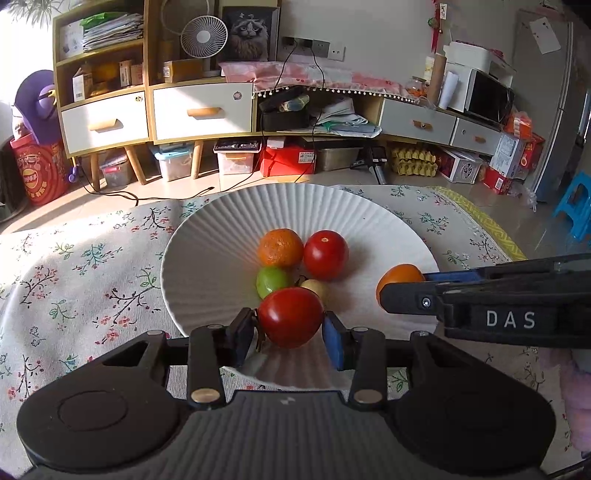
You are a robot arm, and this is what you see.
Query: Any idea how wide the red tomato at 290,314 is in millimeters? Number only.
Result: 33
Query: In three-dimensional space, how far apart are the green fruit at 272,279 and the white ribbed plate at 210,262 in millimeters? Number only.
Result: 52
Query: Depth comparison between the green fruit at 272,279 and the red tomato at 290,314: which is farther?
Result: green fruit
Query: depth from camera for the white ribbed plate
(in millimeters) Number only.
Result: 208
